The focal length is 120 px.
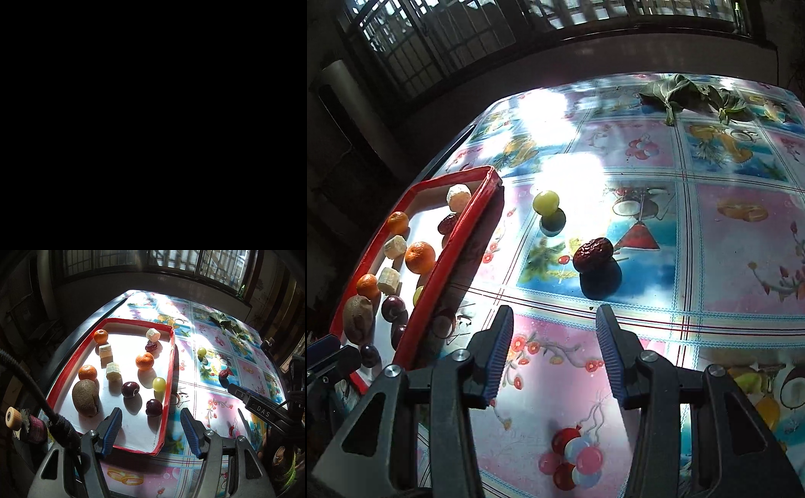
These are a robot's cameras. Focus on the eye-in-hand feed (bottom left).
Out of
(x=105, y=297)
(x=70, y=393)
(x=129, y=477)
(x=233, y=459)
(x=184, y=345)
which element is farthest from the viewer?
(x=105, y=297)

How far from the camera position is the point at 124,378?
0.218 meters

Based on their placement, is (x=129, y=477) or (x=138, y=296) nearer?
(x=129, y=477)

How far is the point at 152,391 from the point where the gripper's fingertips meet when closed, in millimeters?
80

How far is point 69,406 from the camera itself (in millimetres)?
173

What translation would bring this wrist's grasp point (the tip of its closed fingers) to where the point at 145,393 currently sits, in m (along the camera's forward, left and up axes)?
(0.074, 0.009, 0.009)

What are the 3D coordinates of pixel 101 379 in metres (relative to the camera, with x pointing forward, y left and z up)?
(0.211, 0.095, -0.001)

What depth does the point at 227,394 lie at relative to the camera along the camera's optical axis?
0.222 meters

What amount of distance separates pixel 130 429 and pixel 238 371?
1.030 feet

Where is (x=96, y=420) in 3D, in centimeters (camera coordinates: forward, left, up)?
(16.7, 8.9, -6.8)

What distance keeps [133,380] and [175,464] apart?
0.165 metres

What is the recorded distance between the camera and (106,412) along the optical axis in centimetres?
17.7

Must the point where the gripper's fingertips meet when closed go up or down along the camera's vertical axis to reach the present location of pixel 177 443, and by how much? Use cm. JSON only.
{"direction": "down", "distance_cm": 6.7}

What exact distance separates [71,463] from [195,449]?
87 mm

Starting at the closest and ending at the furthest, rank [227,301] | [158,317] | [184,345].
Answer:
[184,345], [158,317], [227,301]

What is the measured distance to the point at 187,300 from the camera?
0.489 m

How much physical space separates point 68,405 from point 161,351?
0.229 metres

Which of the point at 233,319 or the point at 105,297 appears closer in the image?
the point at 233,319

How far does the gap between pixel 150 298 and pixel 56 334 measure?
52.93 inches

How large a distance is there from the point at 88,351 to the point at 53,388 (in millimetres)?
124

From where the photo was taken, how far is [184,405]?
20.0 cm

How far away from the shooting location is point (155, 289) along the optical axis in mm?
1004

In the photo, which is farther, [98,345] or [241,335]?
[241,335]

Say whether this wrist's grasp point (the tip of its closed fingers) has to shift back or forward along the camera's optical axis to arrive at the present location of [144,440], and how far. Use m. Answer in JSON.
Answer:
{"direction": "forward", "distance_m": 0.030}

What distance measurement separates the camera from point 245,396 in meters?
0.134

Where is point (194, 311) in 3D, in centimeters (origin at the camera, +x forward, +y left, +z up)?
(44.2, -19.4, 30.5)

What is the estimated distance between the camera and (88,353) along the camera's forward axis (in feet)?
0.809
